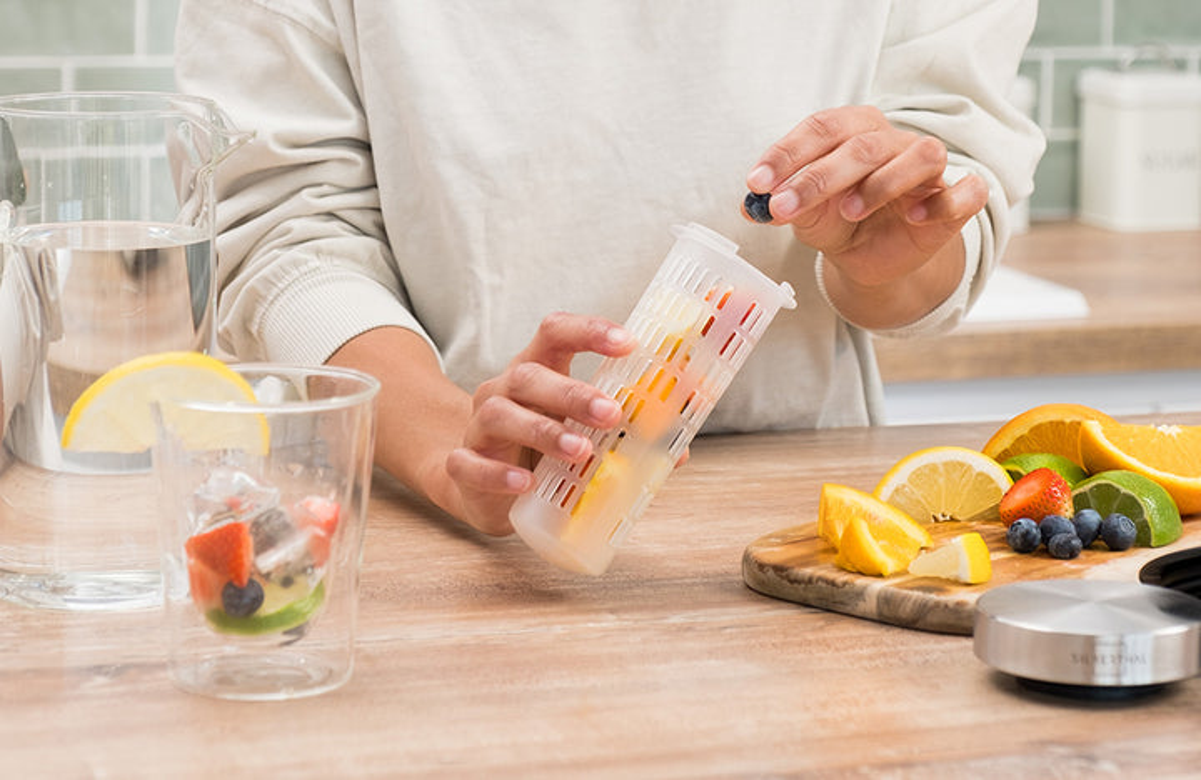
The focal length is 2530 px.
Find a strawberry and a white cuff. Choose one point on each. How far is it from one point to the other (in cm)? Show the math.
Strawberry: pixel (1036, 497), depth ≈ 110.7 cm
White cuff: pixel (938, 312), depth ≈ 141.5 cm
Difference in the image plane ≈ 9.0 cm
Depth difference = 141.5 - 110.7 = 30.8 cm
Total distance = √(difference in the image plane² + depth difference²) = √(9.0² + 30.8²) = 32.1 cm
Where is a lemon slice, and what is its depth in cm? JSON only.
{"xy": [150, 385], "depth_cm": 96.3}
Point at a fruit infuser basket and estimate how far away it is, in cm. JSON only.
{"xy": [651, 397], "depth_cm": 103.2}
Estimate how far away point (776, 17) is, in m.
1.401
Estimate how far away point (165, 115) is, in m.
1.027
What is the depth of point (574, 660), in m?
0.984
